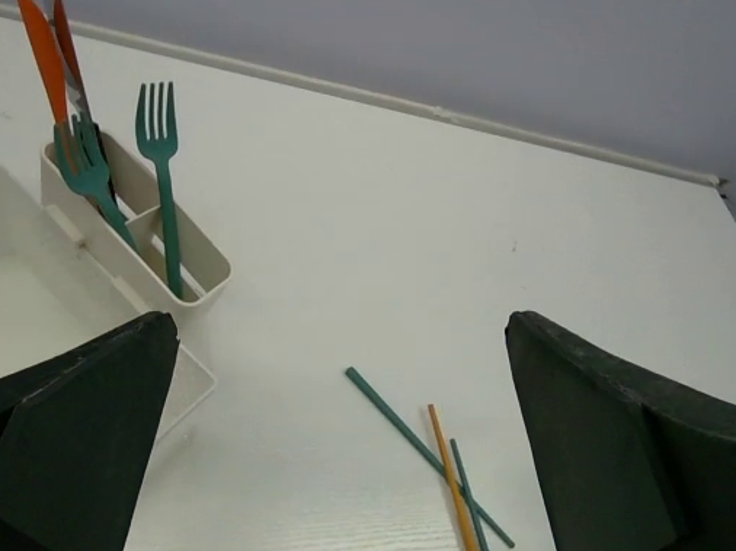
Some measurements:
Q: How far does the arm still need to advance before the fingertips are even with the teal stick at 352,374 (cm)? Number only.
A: 14.0
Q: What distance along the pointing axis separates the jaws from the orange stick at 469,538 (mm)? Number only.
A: 23
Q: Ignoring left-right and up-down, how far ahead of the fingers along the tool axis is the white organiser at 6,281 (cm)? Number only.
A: 16.2
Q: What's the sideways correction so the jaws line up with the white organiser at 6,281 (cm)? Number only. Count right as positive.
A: -24.8
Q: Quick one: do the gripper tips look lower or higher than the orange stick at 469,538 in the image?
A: higher
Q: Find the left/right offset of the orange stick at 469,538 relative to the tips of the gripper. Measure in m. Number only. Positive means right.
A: 0.086
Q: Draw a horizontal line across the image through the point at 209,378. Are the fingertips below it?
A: no
